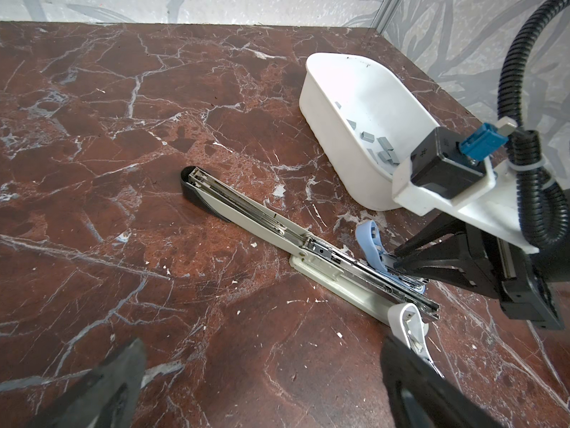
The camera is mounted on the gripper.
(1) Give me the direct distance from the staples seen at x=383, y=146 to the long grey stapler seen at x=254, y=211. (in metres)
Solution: 0.274 m
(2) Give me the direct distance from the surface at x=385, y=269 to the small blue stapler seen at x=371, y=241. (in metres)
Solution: 0.037 m
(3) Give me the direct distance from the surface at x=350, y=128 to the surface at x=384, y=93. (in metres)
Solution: 0.176 m
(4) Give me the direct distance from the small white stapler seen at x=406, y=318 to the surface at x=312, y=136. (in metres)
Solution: 0.256 m
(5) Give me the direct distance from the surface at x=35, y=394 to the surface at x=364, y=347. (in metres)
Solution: 0.256 m
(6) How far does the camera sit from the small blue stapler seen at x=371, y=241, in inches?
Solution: 9.8 in
